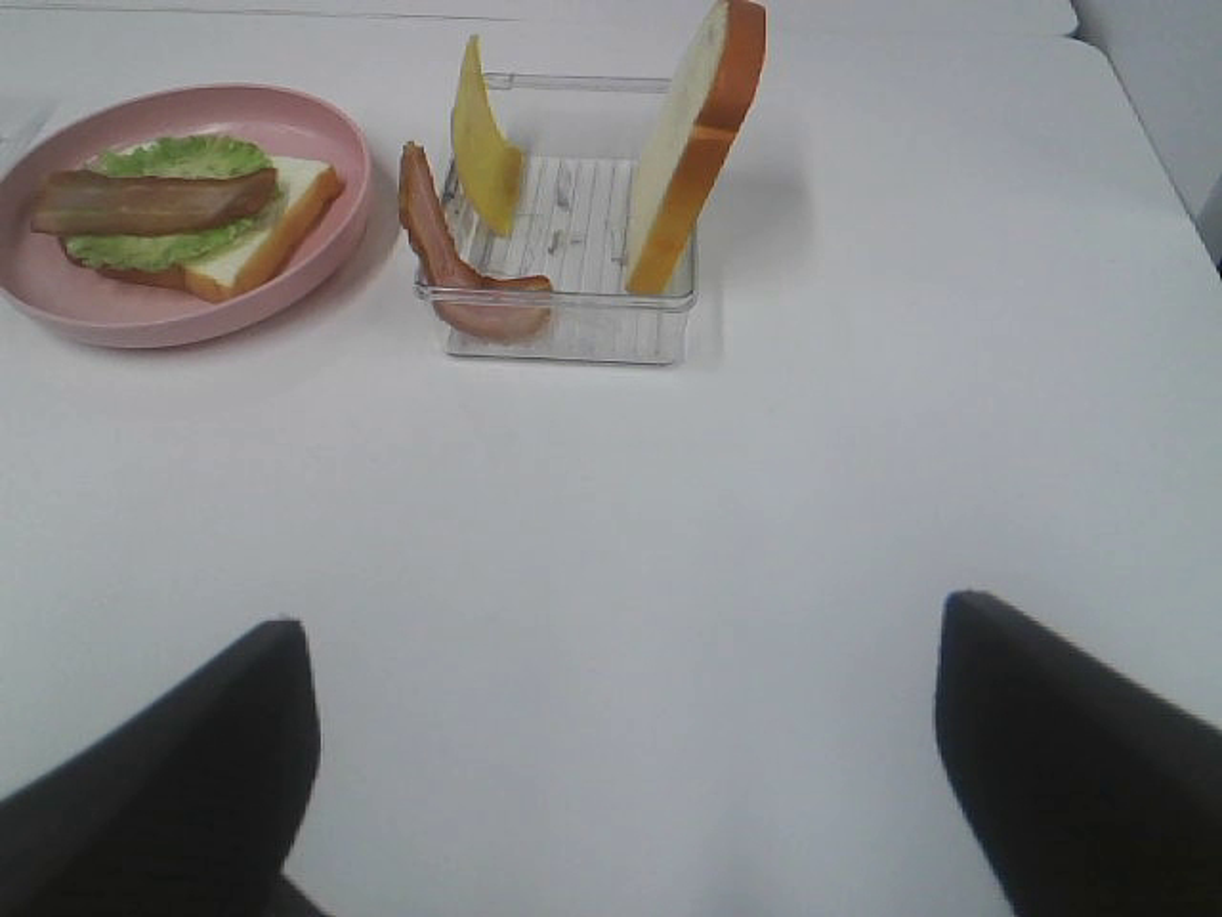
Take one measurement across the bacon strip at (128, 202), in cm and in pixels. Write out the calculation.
True size ≈ 12.0 cm
Edges: (36, 204), (268, 201)
Size in the image = √((268 - 36)² + (204 - 201)²) = 232 px
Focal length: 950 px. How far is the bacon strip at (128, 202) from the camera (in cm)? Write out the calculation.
Distance from the camera = focal length × true size / size in the image = 950 × 12.0 / 232 = 49.1 cm
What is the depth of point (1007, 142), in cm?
59.0
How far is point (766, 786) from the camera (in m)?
0.34
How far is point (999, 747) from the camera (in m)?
0.10
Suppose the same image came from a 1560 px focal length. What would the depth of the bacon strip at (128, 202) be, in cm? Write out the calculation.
Distance from the camera = focal length × true size / size in the image = 1560 × 12.0 / 232 = 80.7 cm
